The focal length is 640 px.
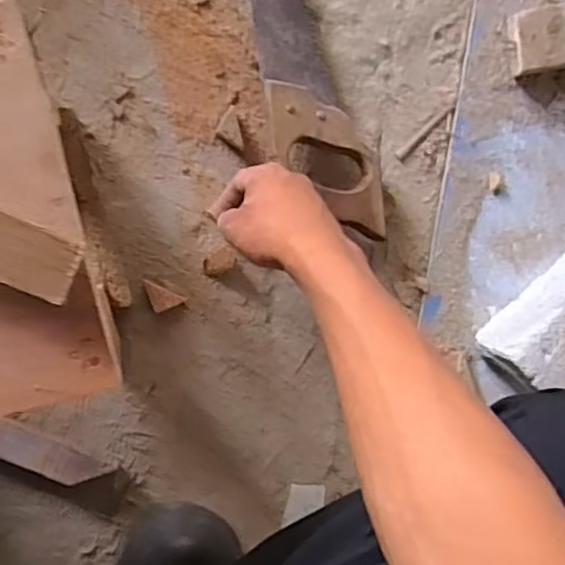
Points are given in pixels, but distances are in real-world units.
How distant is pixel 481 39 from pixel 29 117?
17.29 inches

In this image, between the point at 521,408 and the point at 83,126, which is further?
the point at 83,126

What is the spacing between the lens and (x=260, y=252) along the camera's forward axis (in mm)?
438

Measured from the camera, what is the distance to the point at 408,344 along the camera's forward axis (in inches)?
13.46

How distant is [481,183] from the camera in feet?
2.061

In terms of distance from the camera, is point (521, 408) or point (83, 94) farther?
point (83, 94)

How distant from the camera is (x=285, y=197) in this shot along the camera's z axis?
0.441 metres

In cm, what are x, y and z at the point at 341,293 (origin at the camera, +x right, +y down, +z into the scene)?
(3.1, 0.7, 37.7)

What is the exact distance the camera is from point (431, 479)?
0.947 feet

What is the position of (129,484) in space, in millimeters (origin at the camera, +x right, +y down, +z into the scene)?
(-145, 189, 576)

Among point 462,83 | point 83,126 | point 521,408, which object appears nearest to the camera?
point 521,408

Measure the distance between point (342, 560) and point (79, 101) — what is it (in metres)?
0.424

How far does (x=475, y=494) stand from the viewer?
0.915 feet

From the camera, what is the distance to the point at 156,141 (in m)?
0.569

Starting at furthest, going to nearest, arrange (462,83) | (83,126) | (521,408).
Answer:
1. (462,83)
2. (83,126)
3. (521,408)

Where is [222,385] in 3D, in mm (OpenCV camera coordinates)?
(-59, 97, 593)

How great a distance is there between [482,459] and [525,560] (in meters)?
0.044

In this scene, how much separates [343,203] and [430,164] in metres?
0.105

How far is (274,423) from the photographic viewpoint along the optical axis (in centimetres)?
60.8

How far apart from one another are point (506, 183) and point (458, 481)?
1.354 feet

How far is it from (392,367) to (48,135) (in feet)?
0.732

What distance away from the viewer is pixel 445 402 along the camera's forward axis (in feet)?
1.025

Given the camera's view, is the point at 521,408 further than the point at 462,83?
No
